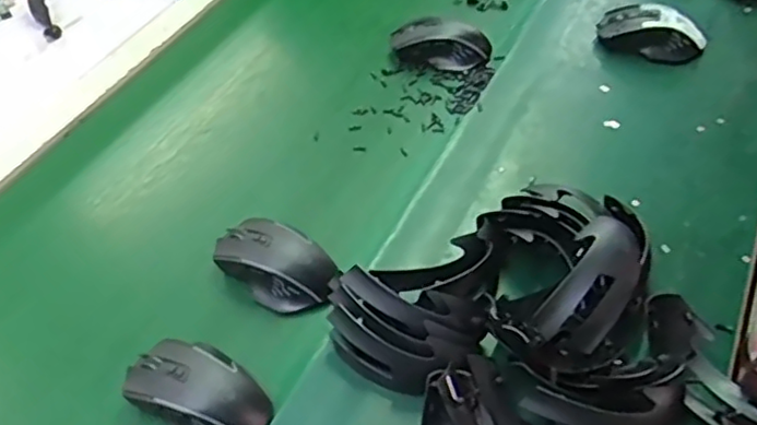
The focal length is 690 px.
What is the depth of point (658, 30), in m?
0.773
